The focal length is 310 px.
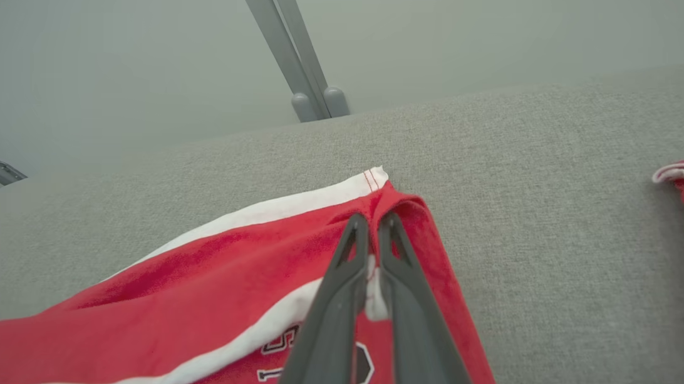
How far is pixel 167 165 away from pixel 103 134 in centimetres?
61.7

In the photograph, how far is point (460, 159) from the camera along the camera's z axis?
0.235m

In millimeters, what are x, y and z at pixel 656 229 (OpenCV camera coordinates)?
(181, 22, 162)

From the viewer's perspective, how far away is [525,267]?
17.0 cm

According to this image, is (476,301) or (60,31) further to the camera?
(60,31)

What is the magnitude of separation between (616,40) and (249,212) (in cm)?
62.0

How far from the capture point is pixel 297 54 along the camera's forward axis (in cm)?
56.8

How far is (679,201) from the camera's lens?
167 millimetres

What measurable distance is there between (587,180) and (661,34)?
49.3cm

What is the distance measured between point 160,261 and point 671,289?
30.4 cm

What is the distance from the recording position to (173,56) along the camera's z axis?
0.602 metres

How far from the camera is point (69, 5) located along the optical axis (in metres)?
0.544

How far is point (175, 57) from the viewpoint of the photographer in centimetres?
60.4

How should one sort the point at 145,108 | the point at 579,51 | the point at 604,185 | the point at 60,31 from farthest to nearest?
the point at 145,108 > the point at 60,31 > the point at 579,51 > the point at 604,185

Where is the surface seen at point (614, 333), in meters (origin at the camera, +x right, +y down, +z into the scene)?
(0.133, 0.070, 0.138)

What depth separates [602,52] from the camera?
1.581 ft

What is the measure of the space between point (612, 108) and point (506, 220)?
5.79 inches

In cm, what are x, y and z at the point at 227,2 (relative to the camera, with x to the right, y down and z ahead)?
(-18.4, -30.7, 51.0)

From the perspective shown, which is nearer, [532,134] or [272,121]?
[532,134]

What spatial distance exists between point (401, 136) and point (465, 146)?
0.191 ft

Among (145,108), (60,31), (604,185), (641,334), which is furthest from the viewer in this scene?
(145,108)

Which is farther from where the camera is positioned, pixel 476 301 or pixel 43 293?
pixel 43 293

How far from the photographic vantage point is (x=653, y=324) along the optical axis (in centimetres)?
13.5
